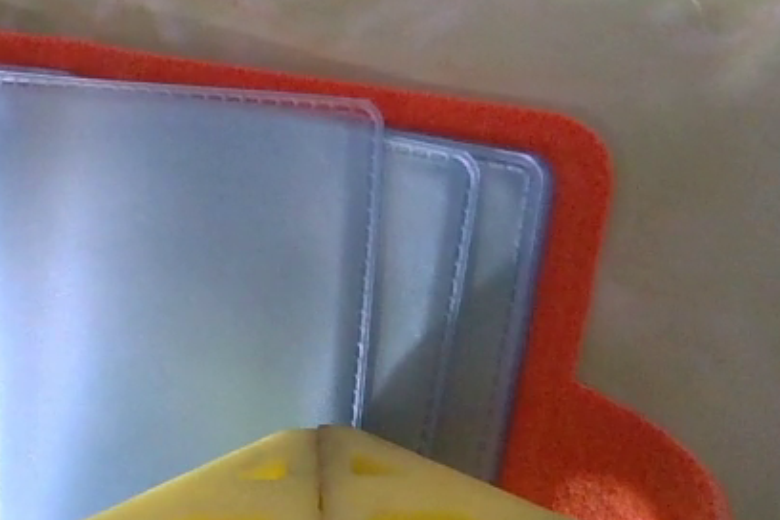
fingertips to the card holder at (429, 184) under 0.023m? nope
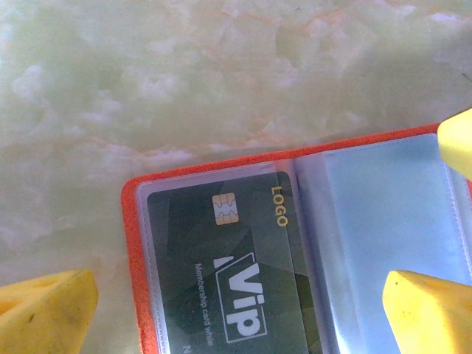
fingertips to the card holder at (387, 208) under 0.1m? yep
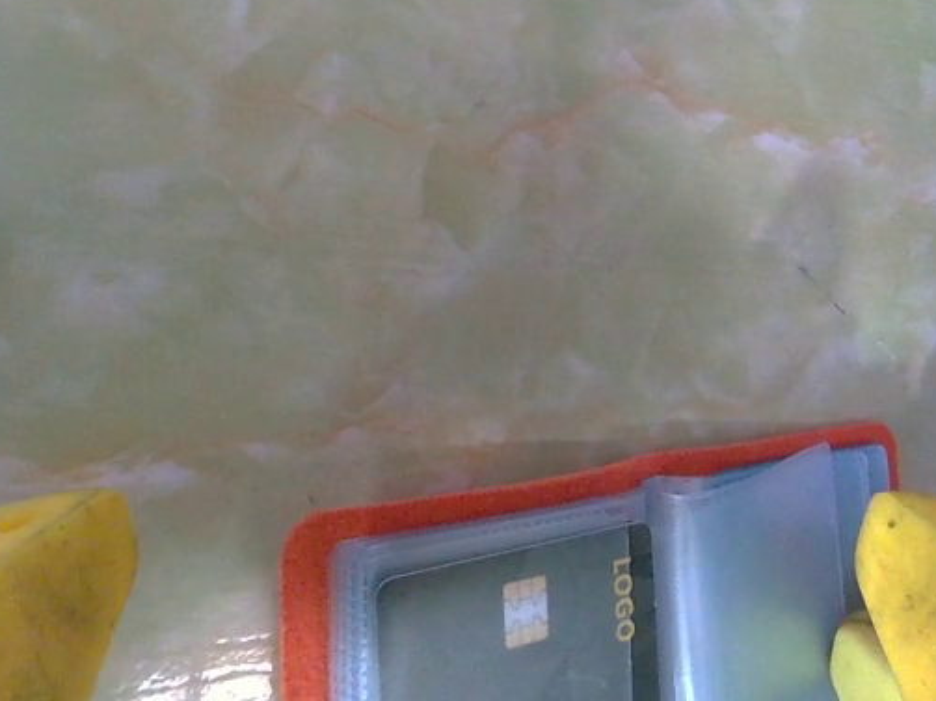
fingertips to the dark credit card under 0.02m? nope
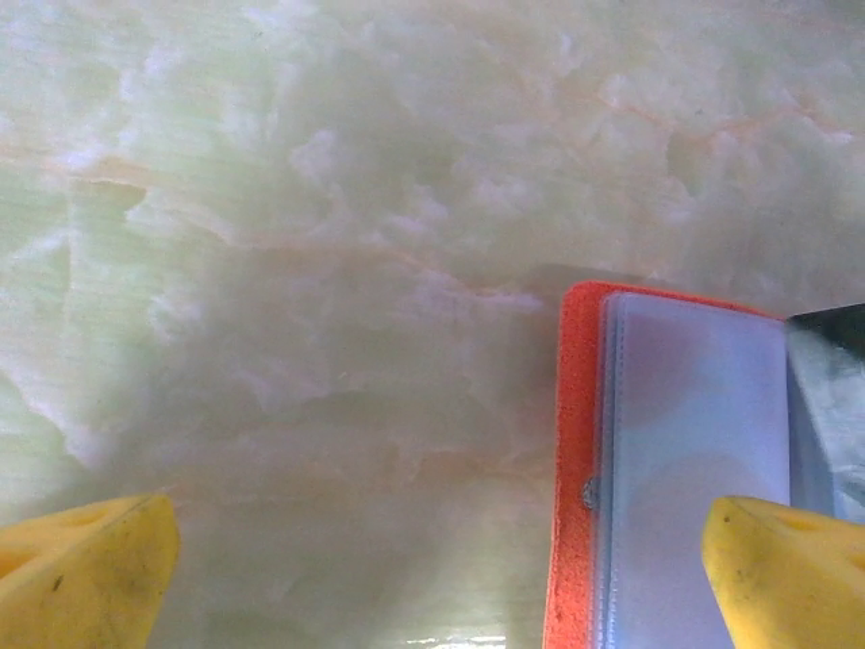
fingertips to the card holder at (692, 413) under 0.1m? yep
